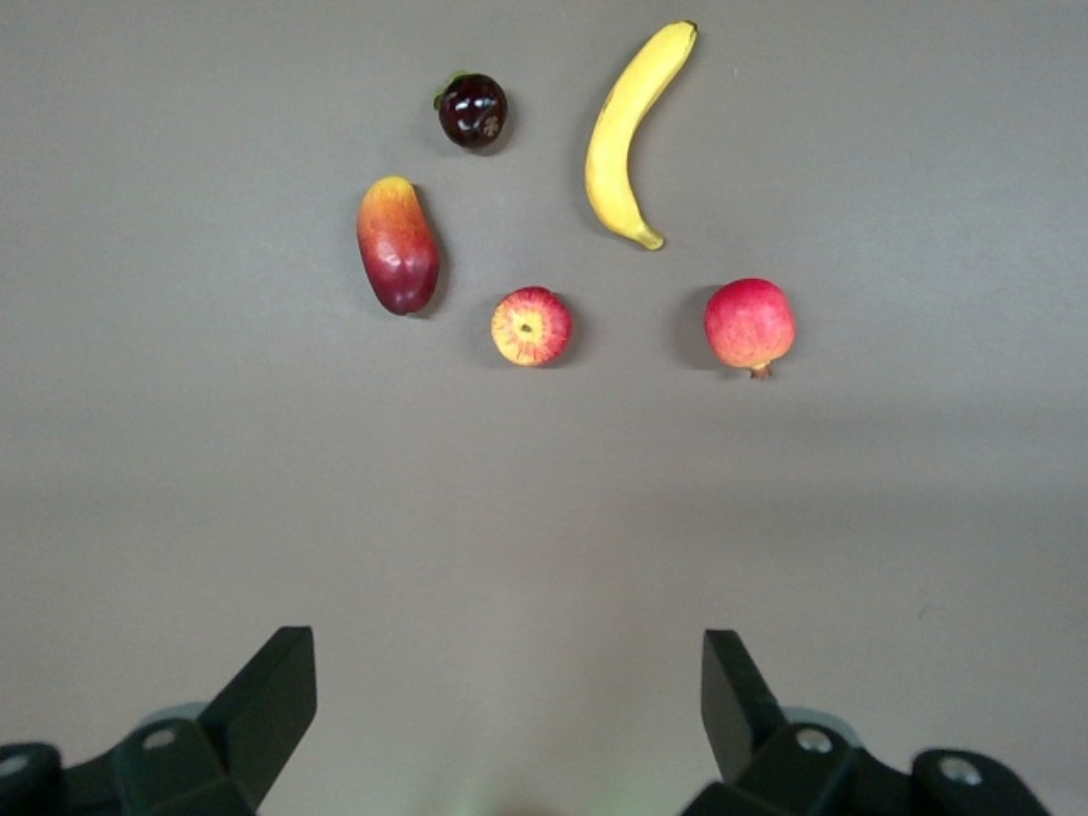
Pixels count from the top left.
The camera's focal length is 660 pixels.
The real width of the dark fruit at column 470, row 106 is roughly 58 mm.
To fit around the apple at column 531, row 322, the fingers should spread 67 mm.
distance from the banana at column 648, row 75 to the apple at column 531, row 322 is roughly 232 mm
